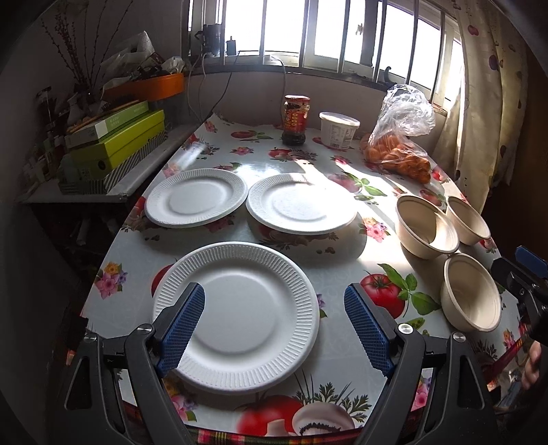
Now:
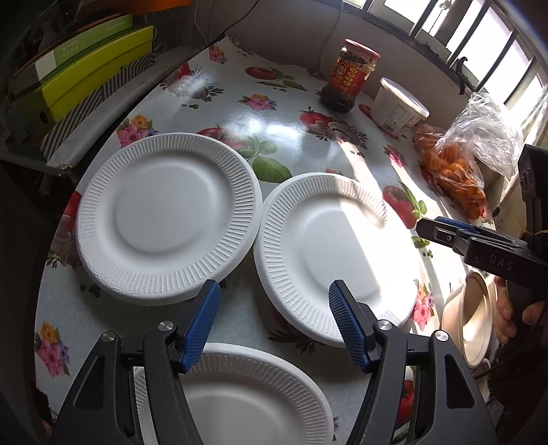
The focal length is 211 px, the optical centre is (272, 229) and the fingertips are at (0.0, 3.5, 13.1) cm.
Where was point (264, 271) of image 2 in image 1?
[251, 209]
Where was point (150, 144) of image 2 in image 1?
[184, 175]
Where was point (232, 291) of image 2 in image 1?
[236, 226]
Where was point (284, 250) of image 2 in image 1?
[263, 204]
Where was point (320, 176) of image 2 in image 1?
[280, 175]
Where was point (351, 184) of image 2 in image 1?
[301, 175]
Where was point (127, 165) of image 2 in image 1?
[172, 184]
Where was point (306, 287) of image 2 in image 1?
[277, 217]
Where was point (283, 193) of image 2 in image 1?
[259, 183]
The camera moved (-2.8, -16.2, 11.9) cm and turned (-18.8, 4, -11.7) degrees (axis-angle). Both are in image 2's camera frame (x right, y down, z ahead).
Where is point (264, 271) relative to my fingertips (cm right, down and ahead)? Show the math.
Same point in image 1: (251, 209)
Lens distortion: small
Without the rotation = (251, 209) rotated by (18.8, -4, 11.7) degrees = (246, 128)
Parallax in y = 128 - 271 = -143 px
Pixels from centre = 128 - 229 = -101 px
Depth = (focal length * move down - pixels from centre * move ahead) / parallax = (211 * (-16.2) - (-101) * 11.9) / (-143) = (-3418.2 - (-1201.9)) / (-143) = -2216.3 / (-143) = 15.5 cm
Right of the camera = (x - centre x) * depth / focal length = (264 - 272) * 15.5 / 211 = -0.6 cm
Down from the camera = (y - centre y) * depth / focal length = (271 - 229) * 15.5 / 211 = 3.1 cm
Offset = (right, down, depth) - fingertips = (-0.6, 3.1, 15.5) - (0.0, 3.5, 13.1) = (-0.6, -0.4, 2.4) cm
Between the fingers? no
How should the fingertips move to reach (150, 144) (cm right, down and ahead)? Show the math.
Same point in image 1: (184, 175)
Lens distortion: significant, but it mostly cancels in the depth
Without the rotation = (184, 175) rotated by (18.8, -4, 11.7) degrees = (172, 64)
Parallax in y = 64 - 144 = -80 px
Pixels from centre = 64 - 229 = -165 px
Depth = (focal length * move down - pixels from centre * move ahead) / parallax = (211 * (-16.2) - (-165) * 11.9) / (-80) = (-3418.2 - (-1963.5)) / (-80) = -1454.7 / (-80) = 18.2 cm
Right of the camera ~ -12.9 cm
Down from the camera ~ -8.9 cm
Offset = (right, down, depth) - fingertips = (-12.9, -8.9, 18.2) - (0.0, 3.5, 13.1) = (-12.9, -12.4, 5.1) cm
Between the fingers? no
